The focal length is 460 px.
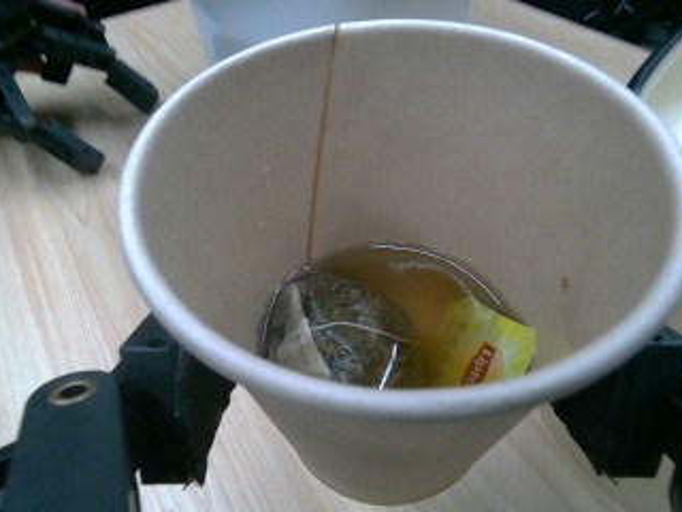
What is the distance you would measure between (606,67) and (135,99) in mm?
396

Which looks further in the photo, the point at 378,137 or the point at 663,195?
the point at 378,137

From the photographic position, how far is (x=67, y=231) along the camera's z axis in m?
0.287

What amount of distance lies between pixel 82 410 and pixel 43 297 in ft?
0.758

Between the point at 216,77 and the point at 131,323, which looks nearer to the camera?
the point at 216,77

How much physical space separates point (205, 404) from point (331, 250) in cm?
6.6

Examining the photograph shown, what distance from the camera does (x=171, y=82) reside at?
409mm

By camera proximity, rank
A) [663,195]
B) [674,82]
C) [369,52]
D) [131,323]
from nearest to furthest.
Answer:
[663,195] → [369,52] → [674,82] → [131,323]

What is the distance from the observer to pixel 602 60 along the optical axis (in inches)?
15.81

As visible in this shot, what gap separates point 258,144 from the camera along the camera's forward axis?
0.092 m

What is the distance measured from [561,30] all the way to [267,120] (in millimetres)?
463

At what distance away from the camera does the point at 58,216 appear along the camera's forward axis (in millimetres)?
297

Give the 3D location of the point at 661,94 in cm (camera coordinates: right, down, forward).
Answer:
(10.6, -5.3, 15.1)

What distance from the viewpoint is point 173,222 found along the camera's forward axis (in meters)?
0.074

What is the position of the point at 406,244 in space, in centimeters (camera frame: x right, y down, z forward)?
(1.9, -0.3, 13.4)

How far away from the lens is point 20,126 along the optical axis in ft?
0.939

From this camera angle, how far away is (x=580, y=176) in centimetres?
8.1

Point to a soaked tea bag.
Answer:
[346,325]
